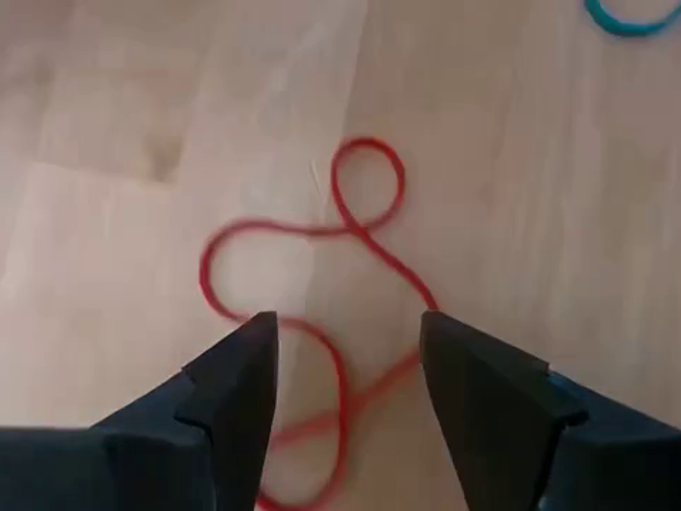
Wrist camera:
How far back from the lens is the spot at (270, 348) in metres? The image puts the spot at (270, 348) at a depth of 0.089 meters.
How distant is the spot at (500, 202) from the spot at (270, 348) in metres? Taking depth into account, the spot at (270, 348) and the spot at (500, 202) are 0.083 meters apart.
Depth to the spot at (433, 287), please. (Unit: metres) The depth of the spot at (433, 287) is 0.133 meters.
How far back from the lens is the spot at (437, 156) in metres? The estimated depth of the spot at (437, 156) from the camera is 0.138 meters.
